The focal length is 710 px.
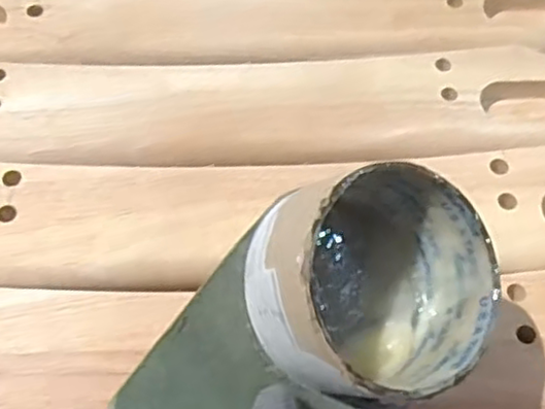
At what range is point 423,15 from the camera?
0.458 meters

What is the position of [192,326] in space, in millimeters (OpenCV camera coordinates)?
(-29, 44, 254)

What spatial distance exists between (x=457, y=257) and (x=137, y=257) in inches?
6.66

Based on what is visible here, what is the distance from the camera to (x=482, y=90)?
1.404 feet

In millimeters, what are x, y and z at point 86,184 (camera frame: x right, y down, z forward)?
(-103, -11, 388)

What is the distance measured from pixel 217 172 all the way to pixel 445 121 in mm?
137

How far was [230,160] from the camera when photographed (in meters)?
0.403

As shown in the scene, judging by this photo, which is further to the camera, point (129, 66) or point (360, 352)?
point (129, 66)

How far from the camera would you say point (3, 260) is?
0.363 metres

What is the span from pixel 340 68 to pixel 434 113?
6.3cm

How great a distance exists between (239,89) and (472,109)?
0.454 feet

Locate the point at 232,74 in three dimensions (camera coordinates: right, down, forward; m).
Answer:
(-0.025, -0.079, 0.431)

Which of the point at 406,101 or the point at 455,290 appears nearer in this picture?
the point at 455,290

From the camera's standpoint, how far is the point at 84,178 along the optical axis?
390mm

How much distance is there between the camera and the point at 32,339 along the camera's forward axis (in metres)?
0.343

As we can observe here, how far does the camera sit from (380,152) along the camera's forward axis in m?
0.409

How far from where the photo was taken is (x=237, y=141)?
1.337 ft

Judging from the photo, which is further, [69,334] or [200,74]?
[200,74]

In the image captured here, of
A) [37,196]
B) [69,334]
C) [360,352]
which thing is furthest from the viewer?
[37,196]

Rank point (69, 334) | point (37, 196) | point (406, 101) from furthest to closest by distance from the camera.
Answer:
1. point (406, 101)
2. point (37, 196)
3. point (69, 334)

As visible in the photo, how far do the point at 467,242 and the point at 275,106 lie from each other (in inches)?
7.12

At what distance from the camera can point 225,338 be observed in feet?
0.851

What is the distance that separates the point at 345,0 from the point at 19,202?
242 millimetres
